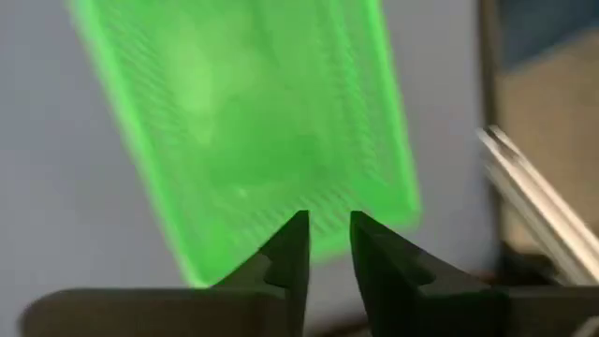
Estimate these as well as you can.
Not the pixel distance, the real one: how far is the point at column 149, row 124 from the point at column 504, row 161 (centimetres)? 20.2 centimetres
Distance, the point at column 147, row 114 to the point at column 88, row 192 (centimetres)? 5.2 centimetres
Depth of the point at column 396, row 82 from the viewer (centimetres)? 18.0 centimetres
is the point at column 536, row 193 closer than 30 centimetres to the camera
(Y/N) Y
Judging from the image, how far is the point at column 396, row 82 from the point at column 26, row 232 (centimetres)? 21.7 centimetres
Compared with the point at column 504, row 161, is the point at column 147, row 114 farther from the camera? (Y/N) N
